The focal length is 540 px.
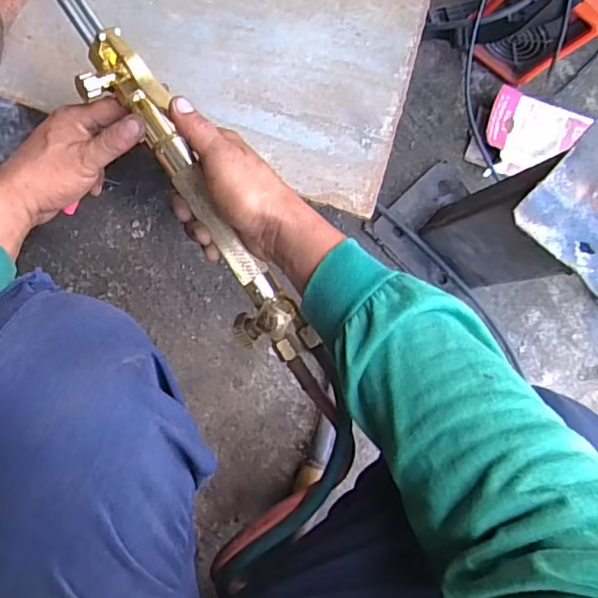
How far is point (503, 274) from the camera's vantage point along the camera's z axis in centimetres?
63.6

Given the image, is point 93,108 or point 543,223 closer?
point 93,108

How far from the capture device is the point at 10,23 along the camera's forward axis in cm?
48.1

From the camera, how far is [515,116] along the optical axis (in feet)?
2.362

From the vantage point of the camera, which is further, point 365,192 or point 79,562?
point 365,192

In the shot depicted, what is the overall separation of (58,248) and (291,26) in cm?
36.4

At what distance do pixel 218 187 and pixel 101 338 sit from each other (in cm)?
15.5

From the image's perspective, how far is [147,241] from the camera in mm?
632

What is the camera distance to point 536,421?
30.7 centimetres

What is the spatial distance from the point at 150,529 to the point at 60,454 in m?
0.077

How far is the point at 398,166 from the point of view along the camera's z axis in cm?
71.4

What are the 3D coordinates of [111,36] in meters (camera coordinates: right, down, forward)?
(-0.147, -0.207, 0.387)

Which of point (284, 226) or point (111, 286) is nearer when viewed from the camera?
point (284, 226)

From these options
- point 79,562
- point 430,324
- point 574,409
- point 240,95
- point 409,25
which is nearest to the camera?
point 79,562

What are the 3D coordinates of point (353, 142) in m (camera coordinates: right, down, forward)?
(0.053, -0.161, 0.542)

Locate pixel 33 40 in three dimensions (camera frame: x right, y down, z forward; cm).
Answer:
(-26.3, -25.8, 48.2)

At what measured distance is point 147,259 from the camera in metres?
0.631

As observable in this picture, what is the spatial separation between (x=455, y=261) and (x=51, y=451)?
55.1cm

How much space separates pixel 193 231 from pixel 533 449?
262 mm

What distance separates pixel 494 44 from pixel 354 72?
10.58 inches

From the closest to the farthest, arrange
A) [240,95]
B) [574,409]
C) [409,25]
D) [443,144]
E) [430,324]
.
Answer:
[430,324], [574,409], [240,95], [409,25], [443,144]

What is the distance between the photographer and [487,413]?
0.305 m

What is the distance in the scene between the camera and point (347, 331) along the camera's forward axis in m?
0.341
